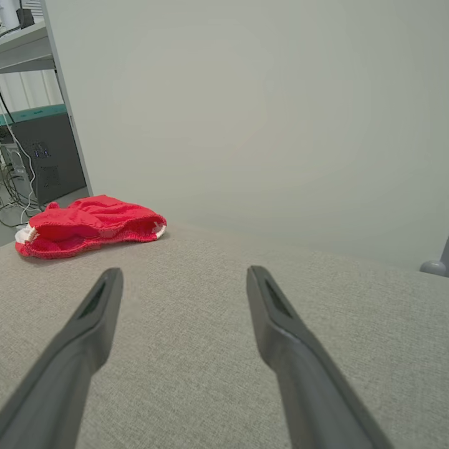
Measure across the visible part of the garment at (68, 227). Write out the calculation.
Actual span ≈ 22.0 cm
Edge pixels: (15, 236), (159, 214)
Span in pixels = sqrt((159 - 15)^2 + (236 - 214)^2) = 146 px
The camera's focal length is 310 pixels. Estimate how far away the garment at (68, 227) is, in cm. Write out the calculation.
Distance = focal length * actual span / span in pixels = 310 * 22.0 / 146 = 46.7 cm
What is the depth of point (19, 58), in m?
1.012
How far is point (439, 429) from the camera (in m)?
0.173
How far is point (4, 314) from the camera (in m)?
0.324
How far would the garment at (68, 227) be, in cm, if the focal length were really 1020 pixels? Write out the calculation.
Distance = focal length * actual span / span in pixels = 1020 * 22.0 / 146 = 153.7 cm
